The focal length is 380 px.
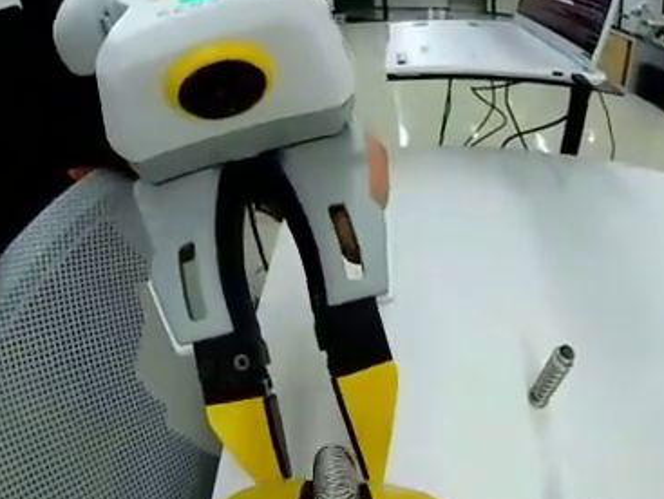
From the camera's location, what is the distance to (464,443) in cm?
21.1

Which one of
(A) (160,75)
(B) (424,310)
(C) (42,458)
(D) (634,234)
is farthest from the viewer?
(D) (634,234)

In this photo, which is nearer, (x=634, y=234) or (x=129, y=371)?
(x=129, y=371)

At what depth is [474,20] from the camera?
581mm

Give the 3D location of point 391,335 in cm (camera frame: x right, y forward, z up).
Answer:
(4.6, 28.4, -6.5)

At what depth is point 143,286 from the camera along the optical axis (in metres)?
0.250

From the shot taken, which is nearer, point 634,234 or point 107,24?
point 107,24

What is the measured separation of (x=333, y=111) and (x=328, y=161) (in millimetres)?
23

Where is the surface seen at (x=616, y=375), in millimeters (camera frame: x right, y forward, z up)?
(223, 227, -86)

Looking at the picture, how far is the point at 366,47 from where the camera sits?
4.300m

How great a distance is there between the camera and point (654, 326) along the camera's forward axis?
0.827ft

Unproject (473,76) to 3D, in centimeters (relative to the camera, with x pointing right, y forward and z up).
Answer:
(15.4, 38.0, 19.9)

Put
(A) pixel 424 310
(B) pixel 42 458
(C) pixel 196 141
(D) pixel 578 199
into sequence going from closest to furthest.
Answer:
(C) pixel 196 141 < (B) pixel 42 458 < (A) pixel 424 310 < (D) pixel 578 199

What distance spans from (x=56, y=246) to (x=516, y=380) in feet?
1.061

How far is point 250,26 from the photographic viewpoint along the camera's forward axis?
74 mm

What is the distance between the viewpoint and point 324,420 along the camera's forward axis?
23.8 centimetres

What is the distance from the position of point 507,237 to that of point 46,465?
422 mm

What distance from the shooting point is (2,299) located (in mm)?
159

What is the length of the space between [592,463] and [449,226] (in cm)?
25.8

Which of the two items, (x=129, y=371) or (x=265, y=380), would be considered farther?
(x=129, y=371)

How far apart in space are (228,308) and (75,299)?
0.152 metres

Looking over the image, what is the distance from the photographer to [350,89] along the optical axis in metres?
0.109

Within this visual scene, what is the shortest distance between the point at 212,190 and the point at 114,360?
16.3 centimetres
